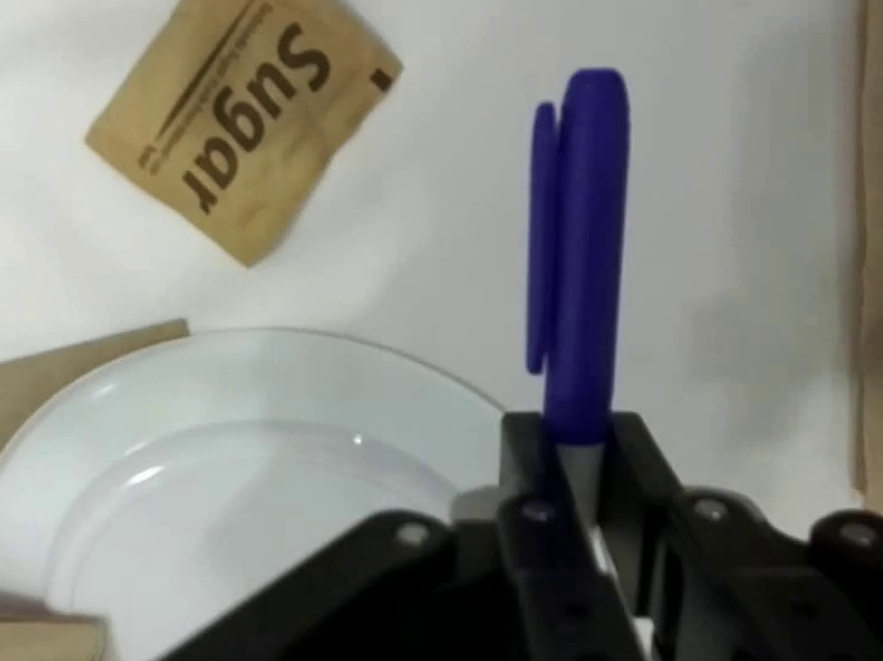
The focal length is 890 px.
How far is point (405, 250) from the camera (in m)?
0.216
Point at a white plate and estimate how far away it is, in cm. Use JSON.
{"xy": [221, 450], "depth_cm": 23.8}
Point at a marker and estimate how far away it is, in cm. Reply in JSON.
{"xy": [576, 139], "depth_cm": 14.2}
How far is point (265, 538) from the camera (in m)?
0.248
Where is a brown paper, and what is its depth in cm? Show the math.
Location: (264, 73)
Edges: (160, 32), (332, 155)
Apparent size = √((332 - 160)² + (155 - 32)²) = 211 px
Physical size ≈ 4.6 cm
Distance = focal length · physical size / apparent size = 890 · 4.6 / 211 = 19.4 cm
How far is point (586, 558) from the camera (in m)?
0.114
